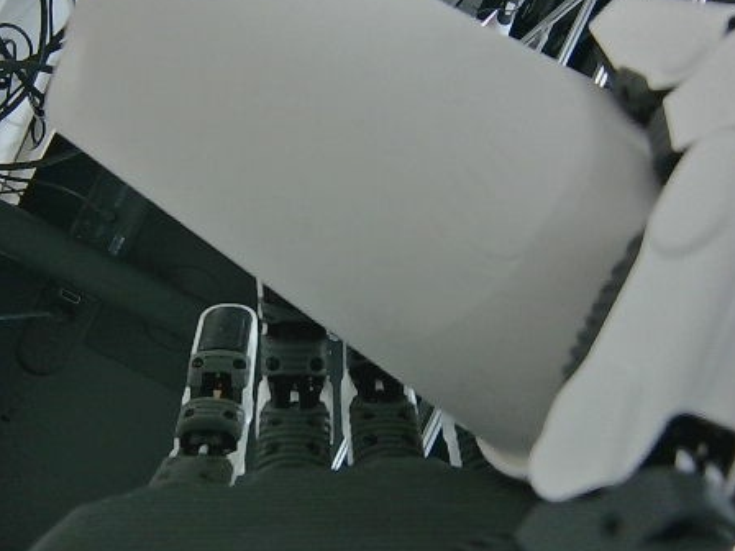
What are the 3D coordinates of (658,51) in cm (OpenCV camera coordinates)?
(3.8, -2.9, 10.2)

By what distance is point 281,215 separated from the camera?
0.125 meters

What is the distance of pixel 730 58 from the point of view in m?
0.090

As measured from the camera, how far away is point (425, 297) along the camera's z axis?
0.118 m

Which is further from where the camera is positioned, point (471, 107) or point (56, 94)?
point (56, 94)

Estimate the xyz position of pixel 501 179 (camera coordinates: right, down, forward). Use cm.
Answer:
(1.9, -1.4, 11.2)

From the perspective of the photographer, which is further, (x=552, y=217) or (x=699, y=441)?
(x=552, y=217)

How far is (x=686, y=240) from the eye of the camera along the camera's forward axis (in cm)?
8.3

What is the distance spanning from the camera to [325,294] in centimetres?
12.7

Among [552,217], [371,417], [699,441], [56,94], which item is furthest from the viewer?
[371,417]

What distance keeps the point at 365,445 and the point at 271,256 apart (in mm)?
53

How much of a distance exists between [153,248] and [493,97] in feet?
1.658

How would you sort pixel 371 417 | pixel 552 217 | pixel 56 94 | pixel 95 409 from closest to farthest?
pixel 552 217, pixel 56 94, pixel 371 417, pixel 95 409

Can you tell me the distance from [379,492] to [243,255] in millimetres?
56

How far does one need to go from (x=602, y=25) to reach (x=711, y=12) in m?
0.019

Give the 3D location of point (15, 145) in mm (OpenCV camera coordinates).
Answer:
(-359, -133, 752)

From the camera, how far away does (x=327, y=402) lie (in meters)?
0.173

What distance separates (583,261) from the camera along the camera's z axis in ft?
0.359

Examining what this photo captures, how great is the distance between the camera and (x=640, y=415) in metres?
0.080

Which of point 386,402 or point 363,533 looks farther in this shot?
point 386,402

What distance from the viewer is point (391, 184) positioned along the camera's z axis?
116mm

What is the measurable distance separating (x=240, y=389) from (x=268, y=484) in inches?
3.51

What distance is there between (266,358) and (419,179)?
0.247ft
